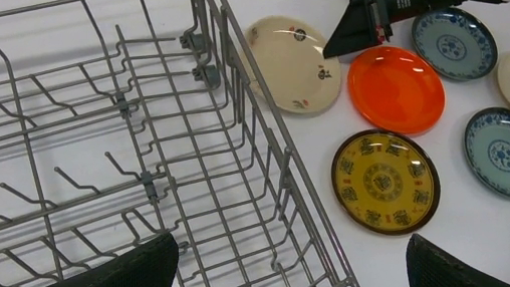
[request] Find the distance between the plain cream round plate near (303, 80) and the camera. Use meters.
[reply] The depth is 0.569 m.
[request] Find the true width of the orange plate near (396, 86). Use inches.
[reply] I'd say 5.8 in.
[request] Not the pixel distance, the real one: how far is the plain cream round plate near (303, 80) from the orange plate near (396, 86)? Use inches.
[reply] Straight line: 5.5 in.
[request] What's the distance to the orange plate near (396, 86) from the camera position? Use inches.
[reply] The depth is 23.3 in.
